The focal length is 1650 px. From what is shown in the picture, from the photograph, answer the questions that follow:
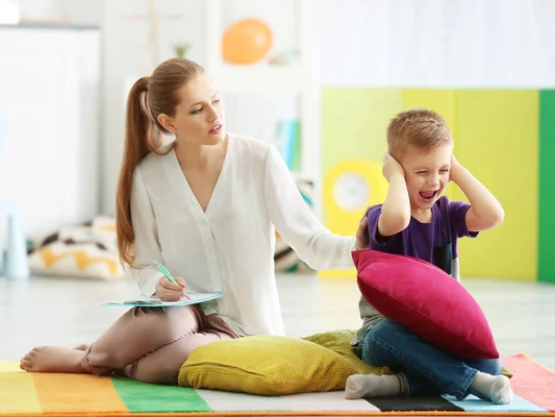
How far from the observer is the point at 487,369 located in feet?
11.1

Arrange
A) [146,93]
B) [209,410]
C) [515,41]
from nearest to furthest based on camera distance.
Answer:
[209,410]
[146,93]
[515,41]

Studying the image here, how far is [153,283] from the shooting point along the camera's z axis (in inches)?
150

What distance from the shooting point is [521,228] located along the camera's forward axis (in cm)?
740

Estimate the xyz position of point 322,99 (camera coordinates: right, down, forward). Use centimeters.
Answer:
(22, -52, 791)

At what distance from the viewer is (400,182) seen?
11.1 ft

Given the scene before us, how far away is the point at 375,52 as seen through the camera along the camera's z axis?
790 centimetres

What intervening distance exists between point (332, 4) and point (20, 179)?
1.74 m

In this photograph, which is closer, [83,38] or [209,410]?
[209,410]

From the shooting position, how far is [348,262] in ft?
12.5

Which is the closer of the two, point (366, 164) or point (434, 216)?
point (434, 216)

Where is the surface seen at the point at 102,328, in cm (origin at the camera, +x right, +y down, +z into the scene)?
(-55, 38, 519)

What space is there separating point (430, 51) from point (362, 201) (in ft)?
2.65

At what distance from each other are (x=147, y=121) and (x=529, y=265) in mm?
3746

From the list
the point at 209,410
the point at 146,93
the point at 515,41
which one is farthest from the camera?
the point at 515,41

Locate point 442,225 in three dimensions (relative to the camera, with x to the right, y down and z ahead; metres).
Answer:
(0.36, 0.04, 3.56)

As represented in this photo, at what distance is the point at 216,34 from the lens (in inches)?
303

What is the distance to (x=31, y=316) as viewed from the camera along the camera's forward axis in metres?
5.63

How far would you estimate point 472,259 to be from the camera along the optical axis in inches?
297

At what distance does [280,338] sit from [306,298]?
2.80m

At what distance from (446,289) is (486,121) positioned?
167 inches

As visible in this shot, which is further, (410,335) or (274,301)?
(274,301)

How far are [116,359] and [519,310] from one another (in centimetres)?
253
